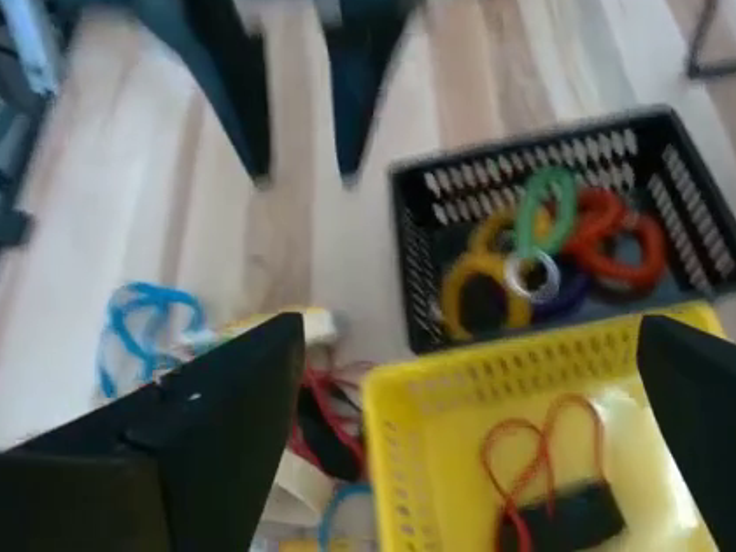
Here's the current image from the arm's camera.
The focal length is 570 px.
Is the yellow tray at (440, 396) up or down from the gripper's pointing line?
Down.
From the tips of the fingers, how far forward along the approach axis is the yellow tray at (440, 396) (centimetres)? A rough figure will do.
About 13 centimetres.
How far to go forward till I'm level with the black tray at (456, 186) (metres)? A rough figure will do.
About 0.22 metres.
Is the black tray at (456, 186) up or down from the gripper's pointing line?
Down.
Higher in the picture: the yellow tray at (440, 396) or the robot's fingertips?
The robot's fingertips.
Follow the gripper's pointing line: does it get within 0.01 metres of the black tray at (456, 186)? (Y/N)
N.
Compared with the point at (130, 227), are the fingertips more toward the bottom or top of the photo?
Bottom.
